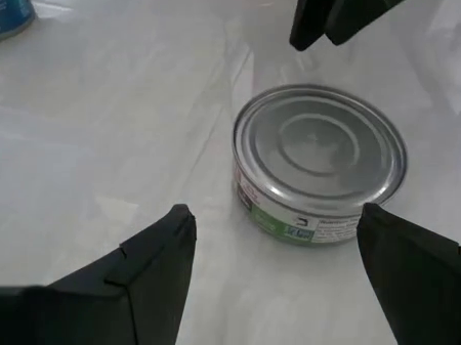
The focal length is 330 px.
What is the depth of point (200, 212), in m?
0.17
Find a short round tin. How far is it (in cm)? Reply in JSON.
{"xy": [319, 165], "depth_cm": 15.4}
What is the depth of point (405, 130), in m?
0.22
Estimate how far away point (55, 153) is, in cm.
19.3
